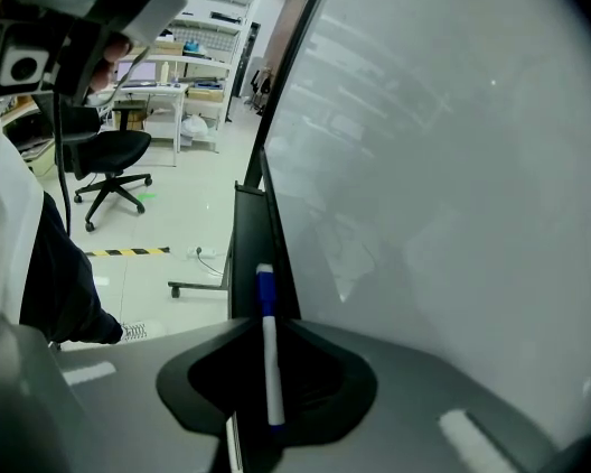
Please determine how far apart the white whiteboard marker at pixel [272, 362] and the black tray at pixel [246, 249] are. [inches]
3.6 in

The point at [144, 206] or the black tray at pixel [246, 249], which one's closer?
the black tray at pixel [246, 249]

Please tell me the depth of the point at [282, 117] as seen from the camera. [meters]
0.213 m

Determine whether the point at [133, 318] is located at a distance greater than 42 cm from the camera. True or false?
true

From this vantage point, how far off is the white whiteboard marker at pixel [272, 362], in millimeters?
98 mm

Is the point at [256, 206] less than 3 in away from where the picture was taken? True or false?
false

